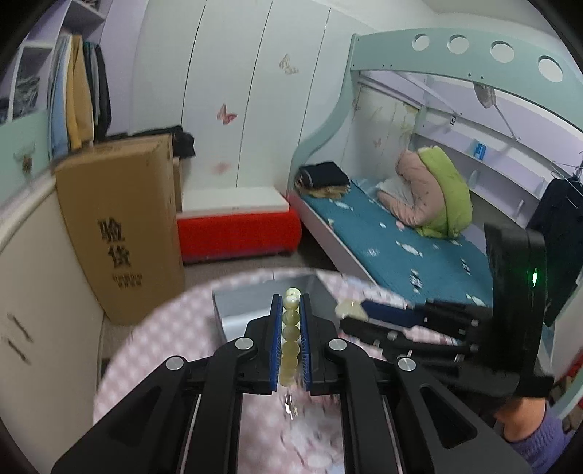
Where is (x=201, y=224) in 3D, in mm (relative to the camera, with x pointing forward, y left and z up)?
(1164, 499, 112)

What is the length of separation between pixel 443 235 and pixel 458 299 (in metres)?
0.648

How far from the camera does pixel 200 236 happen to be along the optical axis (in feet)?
3.956

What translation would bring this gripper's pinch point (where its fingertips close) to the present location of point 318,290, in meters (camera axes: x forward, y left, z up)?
(0.179, -0.036, -0.030)

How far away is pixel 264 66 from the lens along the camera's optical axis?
1.073m

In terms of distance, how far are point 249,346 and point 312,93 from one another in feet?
5.310

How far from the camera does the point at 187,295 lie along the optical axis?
320 millimetres

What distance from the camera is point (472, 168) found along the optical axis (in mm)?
1277

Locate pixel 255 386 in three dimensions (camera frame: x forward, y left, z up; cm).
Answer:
(6.7, 1.3, -5.0)

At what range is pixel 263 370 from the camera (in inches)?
2.80

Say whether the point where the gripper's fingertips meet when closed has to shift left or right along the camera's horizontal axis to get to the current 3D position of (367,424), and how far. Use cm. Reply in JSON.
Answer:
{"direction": "right", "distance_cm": 2.0}

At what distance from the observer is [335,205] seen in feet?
4.630

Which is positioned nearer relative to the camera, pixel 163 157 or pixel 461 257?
pixel 163 157

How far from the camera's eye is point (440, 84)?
1328mm

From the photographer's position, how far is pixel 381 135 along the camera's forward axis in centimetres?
166.0

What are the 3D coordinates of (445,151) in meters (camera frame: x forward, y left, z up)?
(1.481, -1.299, 0.792)

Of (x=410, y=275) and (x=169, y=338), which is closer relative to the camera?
(x=169, y=338)

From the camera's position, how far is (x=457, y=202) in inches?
47.19

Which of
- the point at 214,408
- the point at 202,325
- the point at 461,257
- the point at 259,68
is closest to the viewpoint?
the point at 214,408

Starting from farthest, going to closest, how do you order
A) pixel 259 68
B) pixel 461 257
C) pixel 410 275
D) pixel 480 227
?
pixel 480 227 > pixel 461 257 > pixel 259 68 > pixel 410 275

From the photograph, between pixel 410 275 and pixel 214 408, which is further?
pixel 410 275

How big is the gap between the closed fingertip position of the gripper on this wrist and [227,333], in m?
0.191

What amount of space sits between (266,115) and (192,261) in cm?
104.6

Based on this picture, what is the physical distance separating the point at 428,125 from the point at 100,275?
259.5cm

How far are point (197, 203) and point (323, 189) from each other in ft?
2.627

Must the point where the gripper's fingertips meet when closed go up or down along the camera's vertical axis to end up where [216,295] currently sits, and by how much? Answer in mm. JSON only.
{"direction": "down", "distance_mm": 27}

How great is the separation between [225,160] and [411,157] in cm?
129.5
